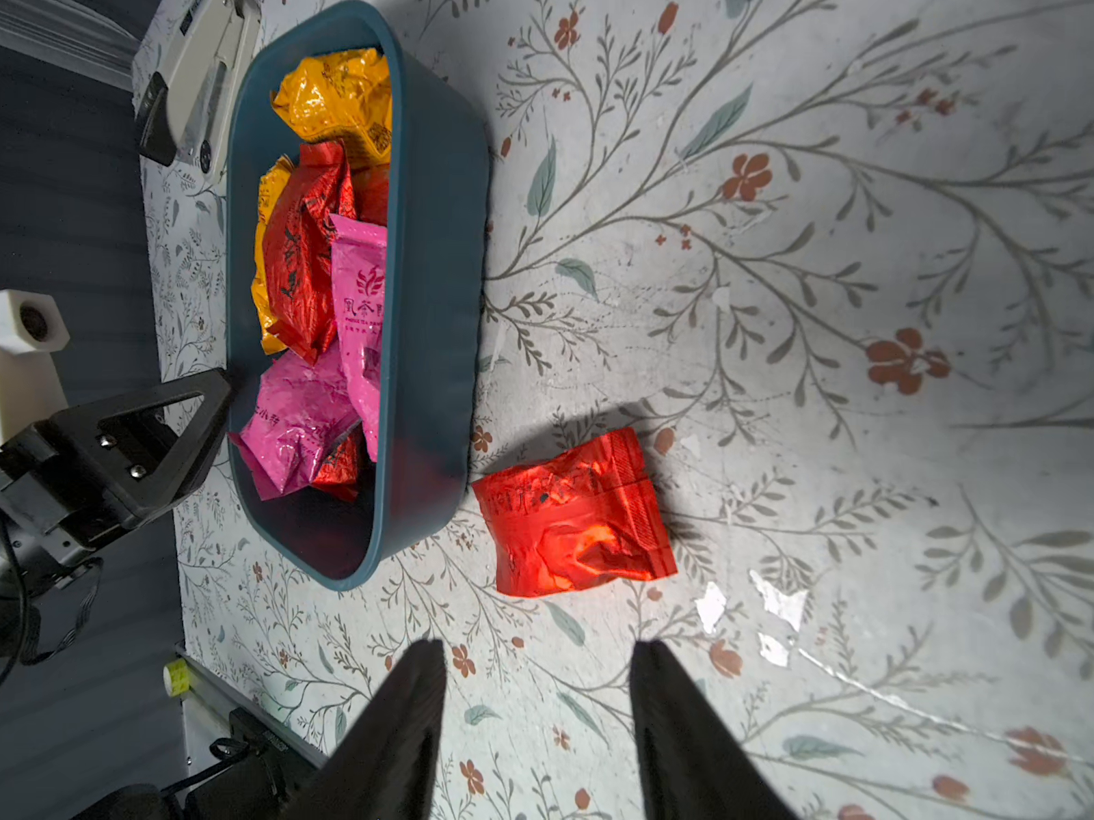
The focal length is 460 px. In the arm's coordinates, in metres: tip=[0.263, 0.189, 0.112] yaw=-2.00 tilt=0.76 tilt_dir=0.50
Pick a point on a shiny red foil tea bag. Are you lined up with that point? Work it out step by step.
Shiny red foil tea bag: at (572, 516)
Spot straight below the gripper: (711, 534)
Offset right in the picture ~ -0.046 m
Offset up in the picture ~ 0.004 m
Picture right, in the arm's axes = (cos(yaw), sin(yaw)) = (cos(-2.00), sin(-2.00)) = (-0.416, -0.909)
Picture up, in the arm's axes = (-sin(yaw), cos(yaw)) = (0.909, -0.416)
Move = offset right * picture right + offset up * picture up = -0.046 * (-0.416, -0.909) + 0.004 * (0.909, -0.416) = (0.023, 0.040) m
Goal = tip + move = (0.263, 0.189) + (0.023, 0.040) = (0.286, 0.229) m
Length of the move = sqrt(0.023**2 + 0.040**2) = 0.046 m
Lined up (within 0.02 m)? 0.046 >= 0.02, so no
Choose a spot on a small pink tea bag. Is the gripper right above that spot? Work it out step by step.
Small pink tea bag: at (363, 240)
Spot straight below the gripper: (711, 534)
Offset right in the picture ~ -0.149 m
Offset up in the picture ~ 0.118 m
Picture right, in the arm's axes = (cos(yaw), sin(yaw)) = (cos(-2.00), sin(-2.00)) = (-0.416, -0.909)
Picture up, in the arm's axes = (-sin(yaw), cos(yaw)) = (0.909, -0.416)
Move = offset right * picture right + offset up * picture up = -0.149 * (-0.416, -0.909) + 0.118 * (0.909, -0.416) = (0.169, 0.086) m
Goal = tip + move = (0.263, 0.189) + (0.169, 0.086) = (0.432, 0.275) m
Length of the move = sqrt(0.169**2 + 0.086**2) = 0.190 m
Lined up (within 0.02 m)? 0.190 >= 0.02, so no
